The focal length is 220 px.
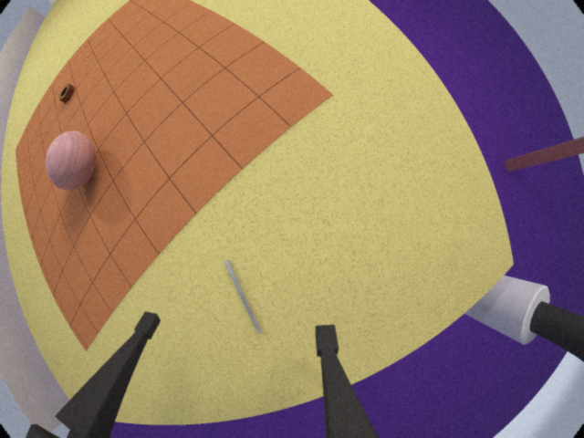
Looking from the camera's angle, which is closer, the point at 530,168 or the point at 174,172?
the point at 174,172

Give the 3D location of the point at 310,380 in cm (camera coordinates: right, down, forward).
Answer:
(1.8, 15.4, 17.2)

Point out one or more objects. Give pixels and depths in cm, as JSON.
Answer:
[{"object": "ball", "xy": [70, 161], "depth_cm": 12.7}]

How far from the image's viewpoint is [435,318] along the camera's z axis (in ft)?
0.564

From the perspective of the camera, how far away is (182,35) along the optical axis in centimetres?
17.7

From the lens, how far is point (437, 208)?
173 mm

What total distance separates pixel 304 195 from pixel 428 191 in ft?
0.374

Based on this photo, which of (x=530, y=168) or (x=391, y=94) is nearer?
(x=391, y=94)

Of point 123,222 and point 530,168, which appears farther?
point 530,168

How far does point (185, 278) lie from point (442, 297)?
0.240m

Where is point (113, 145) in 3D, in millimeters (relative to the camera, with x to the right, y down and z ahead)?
(-192, -79, 175)

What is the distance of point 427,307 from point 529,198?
216.6 cm

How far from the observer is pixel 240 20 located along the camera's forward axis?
0.582 ft

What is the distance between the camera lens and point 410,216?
17.3 cm

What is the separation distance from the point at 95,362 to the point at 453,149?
1.683 feet

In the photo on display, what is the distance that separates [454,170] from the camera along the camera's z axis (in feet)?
0.570

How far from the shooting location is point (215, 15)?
0.580ft

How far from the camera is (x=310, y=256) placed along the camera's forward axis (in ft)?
0.569
